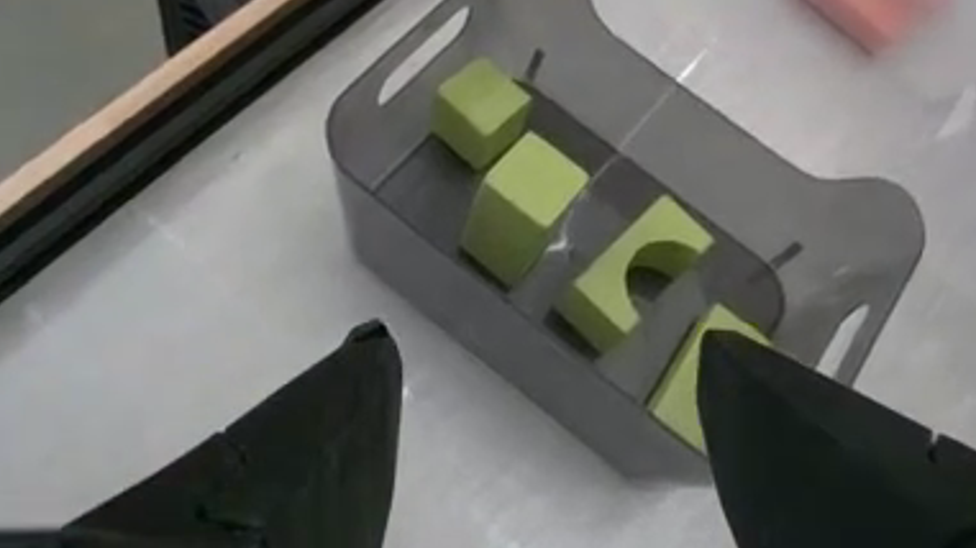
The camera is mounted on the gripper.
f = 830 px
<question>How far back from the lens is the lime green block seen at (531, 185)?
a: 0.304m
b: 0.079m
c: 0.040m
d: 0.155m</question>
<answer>a</answer>
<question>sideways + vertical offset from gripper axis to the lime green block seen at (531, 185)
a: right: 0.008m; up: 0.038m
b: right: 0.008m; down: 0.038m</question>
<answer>b</answer>
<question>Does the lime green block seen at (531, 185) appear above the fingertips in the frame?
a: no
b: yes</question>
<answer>b</answer>
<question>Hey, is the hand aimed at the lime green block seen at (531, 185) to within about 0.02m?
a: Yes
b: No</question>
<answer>b</answer>
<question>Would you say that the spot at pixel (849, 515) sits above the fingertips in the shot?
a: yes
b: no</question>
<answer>b</answer>
